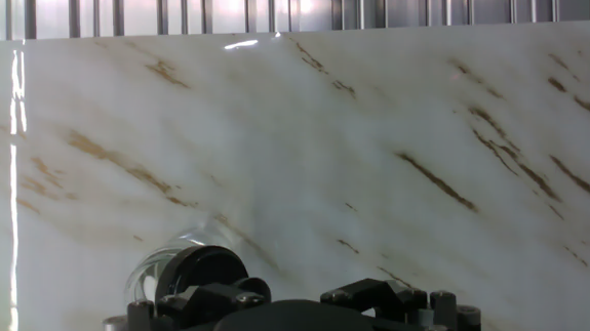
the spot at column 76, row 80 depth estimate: 42.3 cm.
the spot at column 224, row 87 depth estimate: 42.4 cm.
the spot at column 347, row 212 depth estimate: 42.7 cm.
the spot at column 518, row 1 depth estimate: 42.7 cm.
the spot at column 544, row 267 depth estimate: 42.9 cm.
